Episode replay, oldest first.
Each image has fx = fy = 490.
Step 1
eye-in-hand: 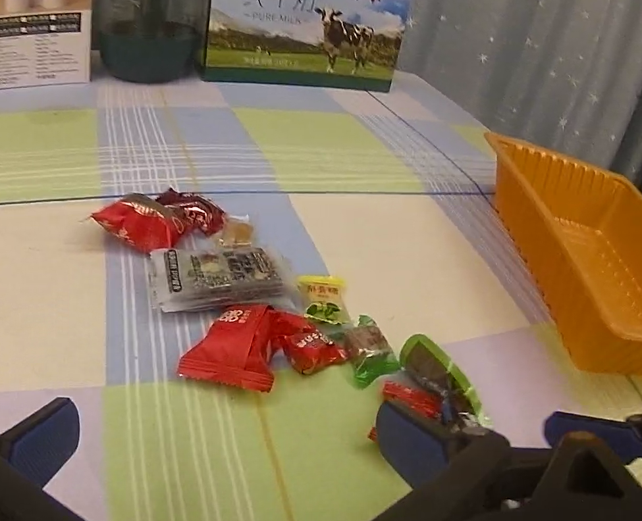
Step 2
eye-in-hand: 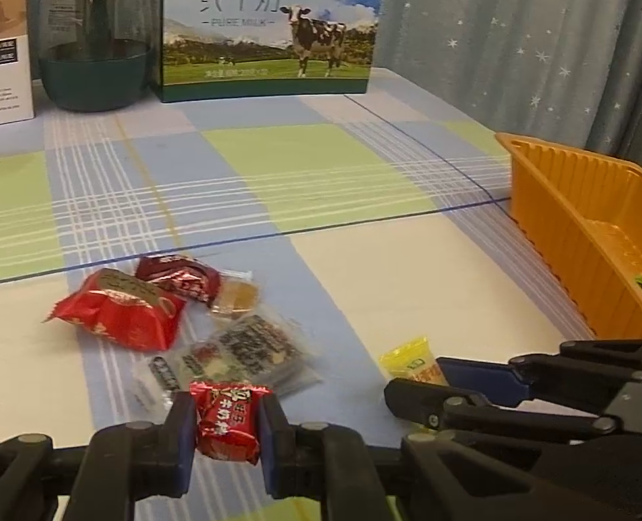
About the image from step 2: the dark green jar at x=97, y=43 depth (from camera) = 420 mm
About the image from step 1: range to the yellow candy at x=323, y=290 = 304 mm
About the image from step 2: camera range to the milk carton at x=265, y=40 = 515 mm
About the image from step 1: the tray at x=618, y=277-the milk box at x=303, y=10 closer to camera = the tray
